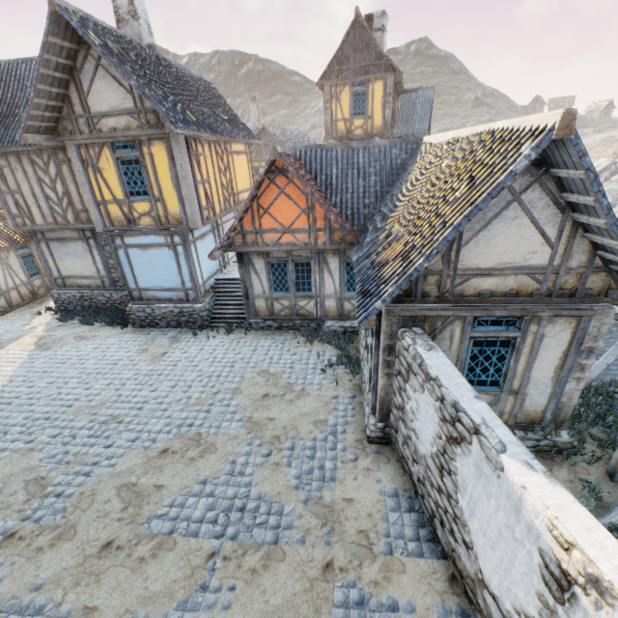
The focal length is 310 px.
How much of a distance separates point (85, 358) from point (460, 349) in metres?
12.2

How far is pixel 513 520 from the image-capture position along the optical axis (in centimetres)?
348

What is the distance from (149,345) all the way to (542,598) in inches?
480

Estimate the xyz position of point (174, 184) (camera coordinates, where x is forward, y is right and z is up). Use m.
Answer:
(10.58, -4.61, 4.25)

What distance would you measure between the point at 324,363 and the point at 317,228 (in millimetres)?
4386

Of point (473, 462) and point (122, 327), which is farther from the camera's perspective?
point (122, 327)

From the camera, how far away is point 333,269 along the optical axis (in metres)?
11.0

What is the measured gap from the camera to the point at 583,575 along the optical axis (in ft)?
8.76

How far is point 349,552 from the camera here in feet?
17.4

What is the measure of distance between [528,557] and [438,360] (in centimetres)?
255

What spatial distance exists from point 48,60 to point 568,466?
16.3m

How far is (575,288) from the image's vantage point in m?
5.62

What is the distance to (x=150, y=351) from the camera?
37.4 ft

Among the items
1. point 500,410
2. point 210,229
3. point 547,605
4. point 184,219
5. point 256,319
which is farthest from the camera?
point 210,229

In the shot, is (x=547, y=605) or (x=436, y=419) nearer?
(x=547, y=605)

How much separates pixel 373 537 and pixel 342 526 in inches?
22.2

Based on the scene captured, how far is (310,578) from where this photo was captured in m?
5.01

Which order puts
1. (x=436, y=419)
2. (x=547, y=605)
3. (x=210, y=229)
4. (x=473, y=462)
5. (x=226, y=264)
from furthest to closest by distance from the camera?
(x=226, y=264), (x=210, y=229), (x=436, y=419), (x=473, y=462), (x=547, y=605)

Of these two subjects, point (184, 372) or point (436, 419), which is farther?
point (184, 372)

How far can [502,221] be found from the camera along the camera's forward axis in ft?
17.2

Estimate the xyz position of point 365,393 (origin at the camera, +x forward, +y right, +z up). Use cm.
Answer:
(831, 152, -227)

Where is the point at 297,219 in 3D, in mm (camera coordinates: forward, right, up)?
(9867, -355, 2852)

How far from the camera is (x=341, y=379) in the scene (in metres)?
9.41
